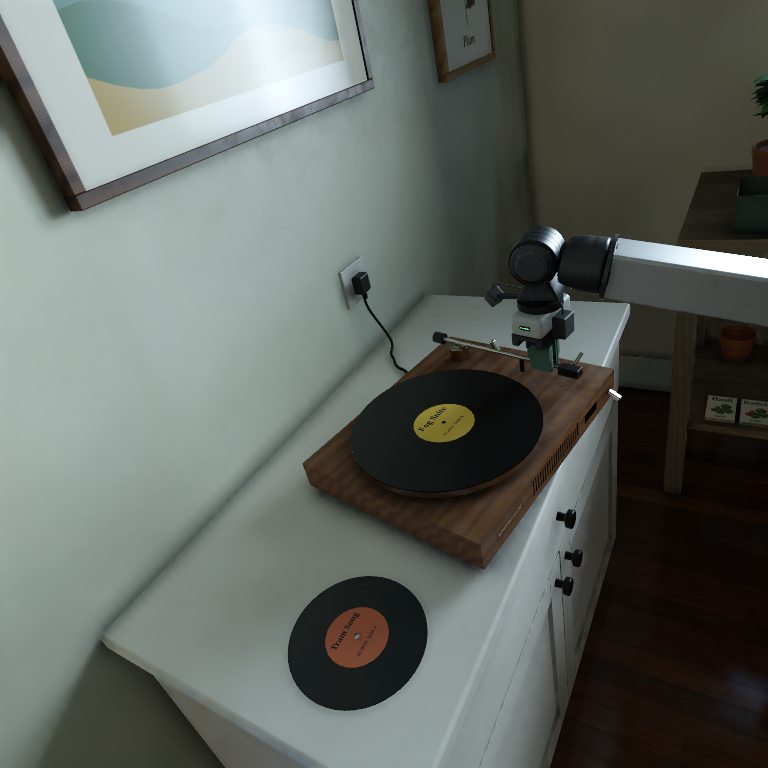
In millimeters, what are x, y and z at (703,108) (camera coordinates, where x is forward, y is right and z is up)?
(1672, 944, 814)

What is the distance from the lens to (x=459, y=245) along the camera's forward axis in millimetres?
1612

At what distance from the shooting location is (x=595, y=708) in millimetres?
1340

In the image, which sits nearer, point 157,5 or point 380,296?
point 157,5

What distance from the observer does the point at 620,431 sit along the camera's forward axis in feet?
6.894

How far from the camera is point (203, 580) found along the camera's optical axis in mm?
822

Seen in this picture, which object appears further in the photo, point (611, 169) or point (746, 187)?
point (611, 169)

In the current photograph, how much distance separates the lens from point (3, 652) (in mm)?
676

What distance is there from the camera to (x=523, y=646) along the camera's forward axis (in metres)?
0.873

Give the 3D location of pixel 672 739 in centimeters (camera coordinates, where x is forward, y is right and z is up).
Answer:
(125.5, 63.9, -78.8)

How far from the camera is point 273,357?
39.87 inches

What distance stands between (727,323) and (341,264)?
1537mm

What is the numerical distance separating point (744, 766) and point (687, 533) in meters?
0.627

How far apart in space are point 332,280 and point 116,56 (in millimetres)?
534

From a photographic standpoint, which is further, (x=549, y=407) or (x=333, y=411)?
(x=333, y=411)

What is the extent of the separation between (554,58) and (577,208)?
19.16 inches

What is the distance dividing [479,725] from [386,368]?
68.4cm

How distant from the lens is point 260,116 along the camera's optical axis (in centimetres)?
89.0

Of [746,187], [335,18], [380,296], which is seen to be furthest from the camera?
[746,187]

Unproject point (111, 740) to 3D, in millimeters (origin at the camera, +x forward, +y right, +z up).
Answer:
(820, -395, -516)

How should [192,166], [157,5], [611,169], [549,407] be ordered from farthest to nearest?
[611,169]
[549,407]
[192,166]
[157,5]

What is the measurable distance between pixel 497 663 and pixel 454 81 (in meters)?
1.358

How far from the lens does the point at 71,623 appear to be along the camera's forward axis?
74.5 cm
